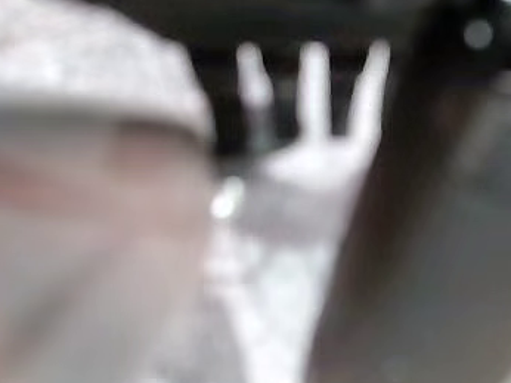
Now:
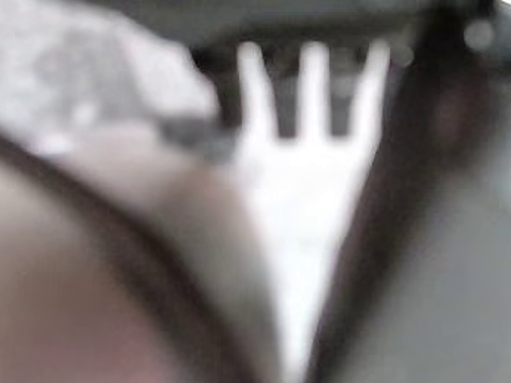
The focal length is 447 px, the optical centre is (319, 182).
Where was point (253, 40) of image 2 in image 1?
on the gripper
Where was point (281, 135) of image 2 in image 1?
on the gripper
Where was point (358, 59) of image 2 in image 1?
on the gripper
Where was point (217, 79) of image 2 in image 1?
on the gripper
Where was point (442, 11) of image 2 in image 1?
on the gripper
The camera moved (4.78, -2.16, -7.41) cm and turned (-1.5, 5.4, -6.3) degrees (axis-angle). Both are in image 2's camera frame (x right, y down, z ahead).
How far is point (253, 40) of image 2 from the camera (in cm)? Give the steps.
In image 1: it moves with the camera, so can't triangulate
Estimated depth ≈ 7.6 cm
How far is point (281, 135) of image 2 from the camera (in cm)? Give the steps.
In image 1: it moves with the camera, so can't triangulate
Estimated depth ≈ 14.8 cm
